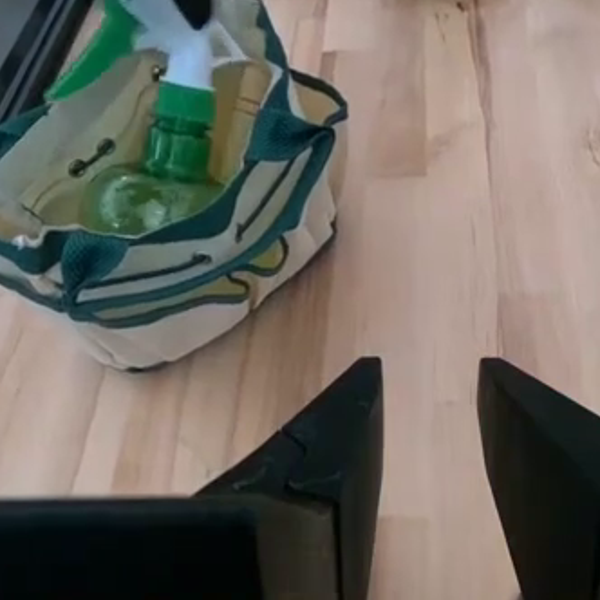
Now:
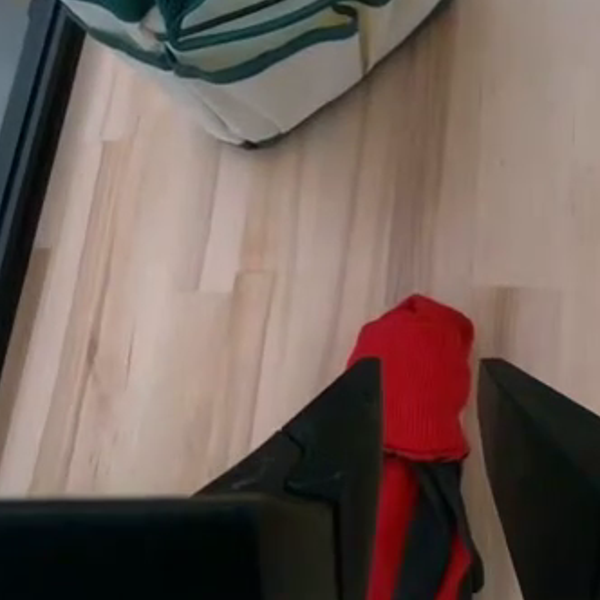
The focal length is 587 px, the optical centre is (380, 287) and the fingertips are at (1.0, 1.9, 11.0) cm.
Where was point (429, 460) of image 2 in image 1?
out of view
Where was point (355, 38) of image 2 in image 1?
[244, 302]
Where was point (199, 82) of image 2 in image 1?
[91, 325]
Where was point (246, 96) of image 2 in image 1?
[136, 337]
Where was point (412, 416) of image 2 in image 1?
out of view
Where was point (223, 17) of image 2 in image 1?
[124, 277]
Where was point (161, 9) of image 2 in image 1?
[64, 271]
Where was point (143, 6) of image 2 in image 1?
[47, 263]
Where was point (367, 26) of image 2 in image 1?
[256, 284]
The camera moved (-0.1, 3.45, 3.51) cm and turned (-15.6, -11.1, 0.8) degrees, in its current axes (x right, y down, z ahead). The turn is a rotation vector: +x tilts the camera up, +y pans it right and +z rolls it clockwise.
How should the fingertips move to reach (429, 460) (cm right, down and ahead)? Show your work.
Match in image 1: out of view, so can't triangulate
Depth ≈ 23.8 cm
Right of the camera = (x - centre x) * depth / focal length = (429 - 380) * 23.8 / 587 = 2.0 cm
Down from the camera = (y - centre y) * depth / focal length = (460 - 287) * 23.8 / 587 = 7.0 cm
Offset = (right, down, depth) - fingertips = (2.0, 7.0, 23.8) - (1.0, 1.9, 11.0) = (1.0, 5.1, 12.8) cm
Between the fingers? no
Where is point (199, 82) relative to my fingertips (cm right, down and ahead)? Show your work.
Match in image 1: (91, 325)
Lens distortion: small
With the camera's turn undone = (91, 325) rotated by (15.6, 11.1, -0.8) degrees = (218, 169)
Parallax in y = 169 - 82 = 87 px
Pixels from centre = 169 - 287 = -118 px
Depth = (focal length * move down - pixels from centre * move ahead) / parallax = (587 * 3.45 - (-118) * 3.51) / 87 = (2025.15 - (-414.18)) / 87 = 2439.33 / 87 = 28.0 cm
Right of the camera = (x - centre x) * depth / focal length = (199 - 380) * 28.0 / 587 = -8.6 cm
Down from the camera = (y - centre y) * depth / focal length = (82 - 287) * 28.0 / 587 = -9.8 cm
Offset = (right, down, depth) - fingertips = (-8.6, -9.8, 28.0) - (1.0, 1.9, 11.0) = (-9.6, -11.7, 17.0) cm
Between the fingers? no
